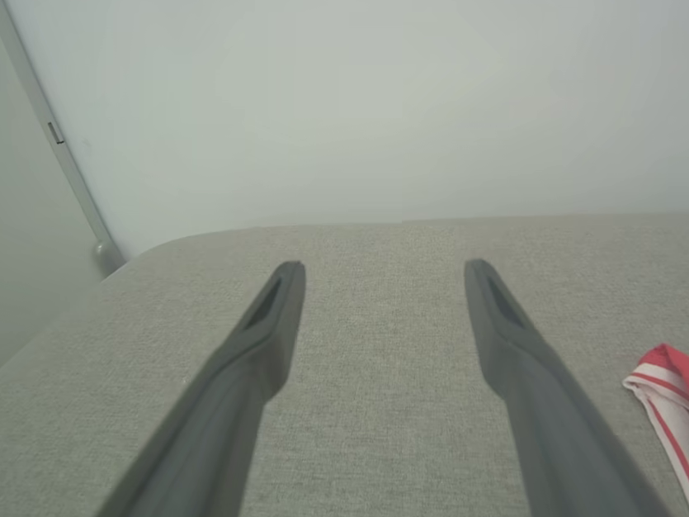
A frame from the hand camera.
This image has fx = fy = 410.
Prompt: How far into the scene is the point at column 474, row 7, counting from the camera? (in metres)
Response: 0.501 metres

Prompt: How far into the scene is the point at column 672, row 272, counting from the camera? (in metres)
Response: 0.299 metres

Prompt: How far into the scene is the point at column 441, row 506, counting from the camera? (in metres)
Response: 0.193 metres

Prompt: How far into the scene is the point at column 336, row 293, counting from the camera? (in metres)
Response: 0.355 metres

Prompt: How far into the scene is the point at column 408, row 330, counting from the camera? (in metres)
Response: 0.296 metres

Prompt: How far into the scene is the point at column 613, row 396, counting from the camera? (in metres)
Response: 0.217 metres

